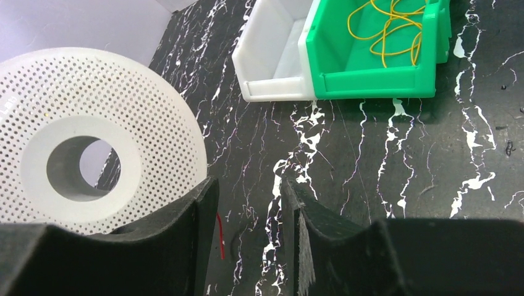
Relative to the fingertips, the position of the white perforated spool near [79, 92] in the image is higher.
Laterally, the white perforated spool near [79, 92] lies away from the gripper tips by 14 centimeters to the left.
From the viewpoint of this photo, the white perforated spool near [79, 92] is 21 centimeters away.
